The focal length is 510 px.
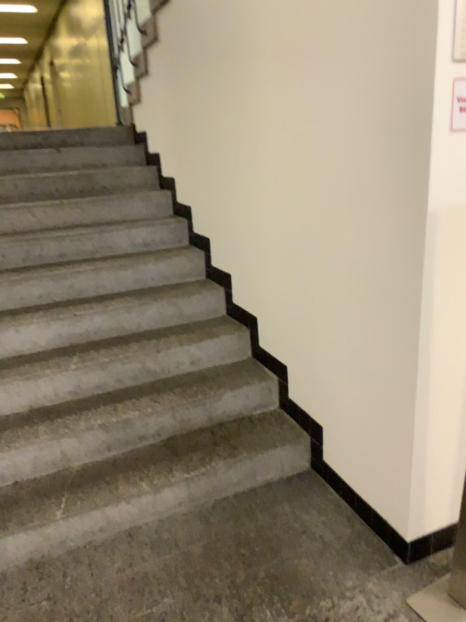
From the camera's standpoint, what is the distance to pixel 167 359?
258cm

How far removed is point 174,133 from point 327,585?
8.71ft

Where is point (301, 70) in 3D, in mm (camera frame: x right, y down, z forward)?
(248, -839, 1845)

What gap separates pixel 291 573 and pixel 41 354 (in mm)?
1501

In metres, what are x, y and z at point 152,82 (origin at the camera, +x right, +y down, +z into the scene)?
(-0.54, -1.52, 3.54)

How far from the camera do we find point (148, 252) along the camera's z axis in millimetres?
3248

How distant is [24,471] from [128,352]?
0.74 m

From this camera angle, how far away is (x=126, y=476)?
2.08m

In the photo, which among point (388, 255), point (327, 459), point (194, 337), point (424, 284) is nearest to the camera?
point (424, 284)

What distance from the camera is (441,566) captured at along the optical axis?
5.74 ft

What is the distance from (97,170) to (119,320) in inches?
60.9

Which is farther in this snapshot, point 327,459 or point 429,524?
point 327,459

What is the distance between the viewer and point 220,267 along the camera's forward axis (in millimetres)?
2926

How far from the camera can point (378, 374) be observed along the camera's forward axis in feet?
5.70

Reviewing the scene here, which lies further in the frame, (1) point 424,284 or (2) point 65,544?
(2) point 65,544

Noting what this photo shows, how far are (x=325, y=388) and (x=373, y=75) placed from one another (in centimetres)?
117

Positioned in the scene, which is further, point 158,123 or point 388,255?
point 158,123

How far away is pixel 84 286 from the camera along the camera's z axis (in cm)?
288

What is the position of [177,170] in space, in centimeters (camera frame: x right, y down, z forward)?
(-36, -88, 339)

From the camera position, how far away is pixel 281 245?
2.23m

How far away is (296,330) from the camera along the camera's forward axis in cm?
224

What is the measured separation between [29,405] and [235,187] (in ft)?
4.62

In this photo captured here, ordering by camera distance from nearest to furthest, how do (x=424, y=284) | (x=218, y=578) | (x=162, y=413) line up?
1. (x=424, y=284)
2. (x=218, y=578)
3. (x=162, y=413)
